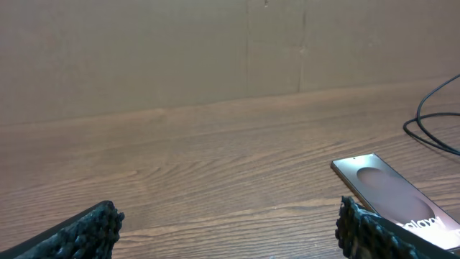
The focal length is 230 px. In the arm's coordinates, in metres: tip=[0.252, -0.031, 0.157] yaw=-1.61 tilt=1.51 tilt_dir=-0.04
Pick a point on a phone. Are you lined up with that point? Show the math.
Phone: pixel (390, 197)
Where the gripper would land, going straight down: below the image
Offset right in the image: about 0.208 m
Offset up in the image: about 0.156 m
Image right, in the arm's axes = (cos(yaw), sin(yaw)) = (cos(-1.61), sin(-1.61)) = (-0.039, -0.999)
Image up, in the arm's axes = (-sin(yaw), cos(yaw)) = (0.999, -0.039)
Move = offset right * image right + offset up * image up = 0.208 * (-0.039, -0.999) + 0.156 * (0.999, -0.039) = (0.148, -0.214) m
Goal = tip + move = (0.252, -0.031) + (0.148, -0.214) = (0.400, -0.245) m
Distance to move = sqrt(0.148^2 + (-0.214)^2) = 0.260 m
Lined up (within 0.02 m)? 0.260 >= 0.02, so no
